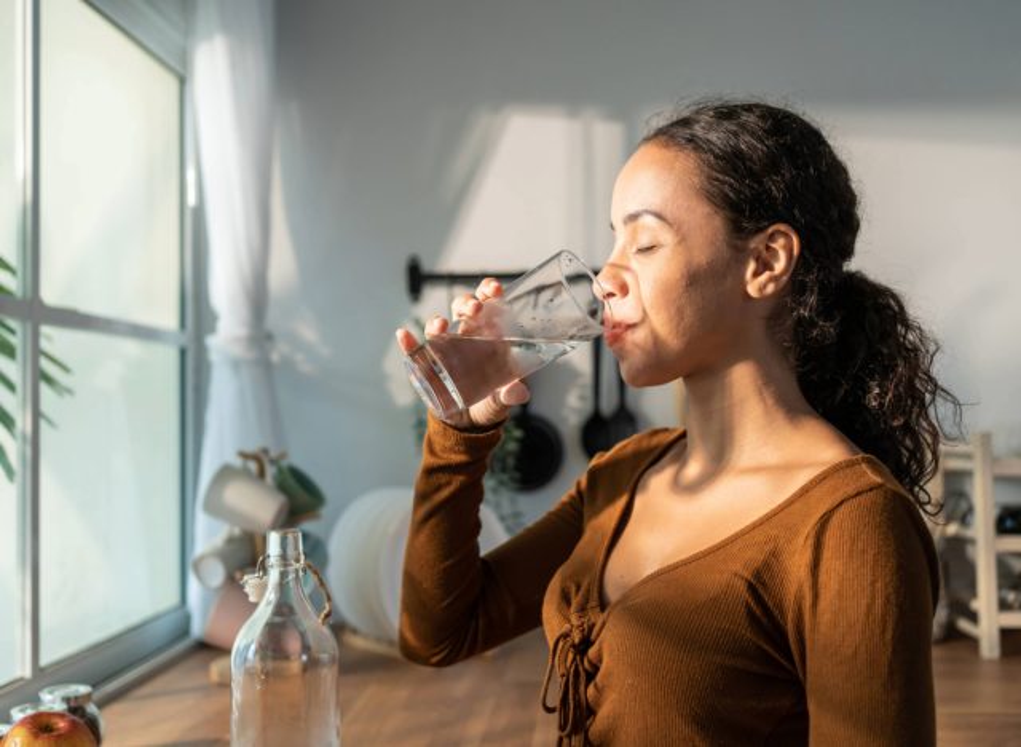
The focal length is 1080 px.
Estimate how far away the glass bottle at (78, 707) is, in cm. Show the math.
Opposite edges: (39, 692), (103, 735)
Physical size: about 12.9 cm
Apparent size = sqrt((103 - 39)^2 + (735 - 692)^2) = 77 px
Distance from the camera = focal length * physical size / apparent size = 1080 * 12.9 / 77 = 180.9 cm
